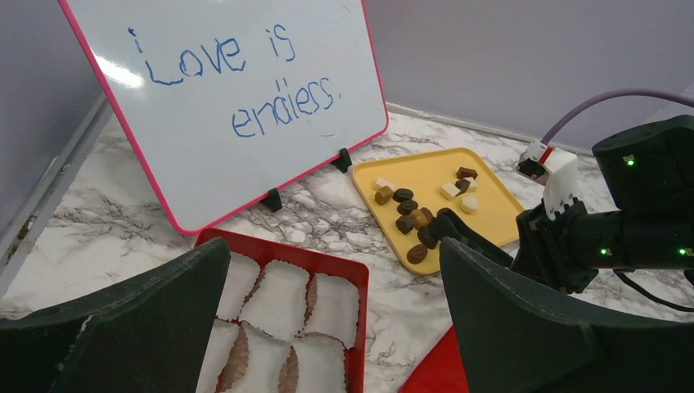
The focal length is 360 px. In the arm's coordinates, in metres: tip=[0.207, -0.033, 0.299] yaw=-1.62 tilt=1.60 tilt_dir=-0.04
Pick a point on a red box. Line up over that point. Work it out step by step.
Red box: at (263, 250)
Going straight down, the gripper lands: below the image
Error right in the image ≈ -0.024 m
Error up in the image ≈ 0.151 m
Image right, in the arm's axes = (cos(yaw), sin(yaw)) = (cos(-1.62), sin(-1.62)) = (-0.049, -0.999)
Image up, in the arm's axes = (-sin(yaw), cos(yaw)) = (0.999, -0.049)
Move = error right × image right + error up × image up = -0.024 × (-0.049, -0.999) + 0.151 × (0.999, -0.049) = (0.152, 0.017) m
New position = tip + move = (0.207, -0.033) + (0.152, 0.017) = (0.359, -0.016) m
Distance to move = √(0.152² + 0.017²) = 0.153 m
Lined up to begin with (within 0.02 m)? 0.153 ≥ 0.02, so no
